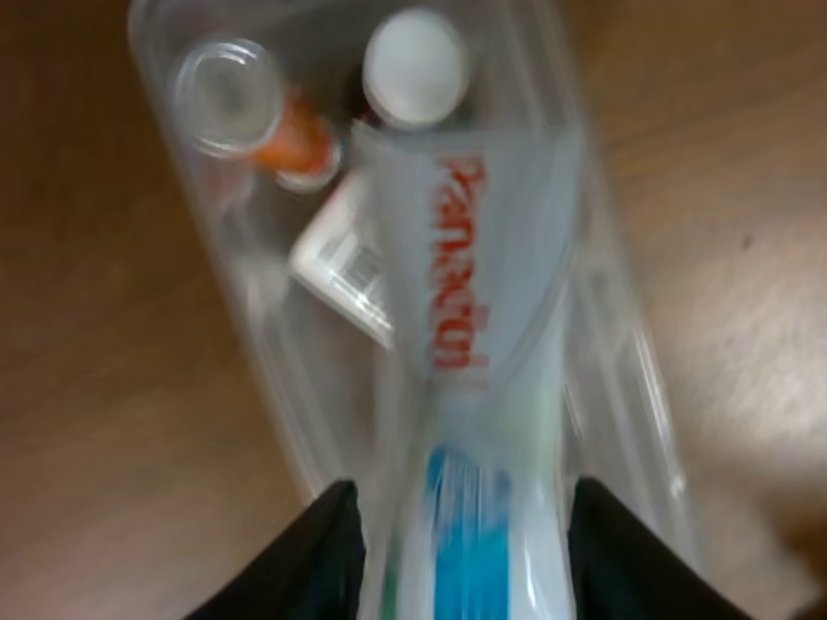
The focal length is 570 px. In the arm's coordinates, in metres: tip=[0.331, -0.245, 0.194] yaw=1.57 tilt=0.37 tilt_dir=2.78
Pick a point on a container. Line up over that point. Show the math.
Container: pixel (320, 362)
Going straight down, the gripper lands at: (416, 330)
Offset right in the picture ≈ -0.050 m
Offset up in the picture ≈ -0.016 m
Picture right, in the arm's axes = (cos(yaw), sin(yaw)) = (cos(1.57), sin(1.57)) = (0.001, 1.000)
Picture up, in the arm's axes = (-sin(yaw), cos(yaw)) = (-1.000, 0.001)
Move = offset right × picture right + offset up × picture up = -0.050 × (0.001, 1.000) + (-0.016) × (-1.000, 0.001) = (0.016, -0.050) m
New position = tip + move = (0.331, -0.245) + (0.016, -0.050) = (0.347, -0.295) m
Length of the move = √(0.016² + (-0.050)²) = 0.052 m
Lined up before moving (within 0.02 m)? 0.052 ≥ 0.02, so no
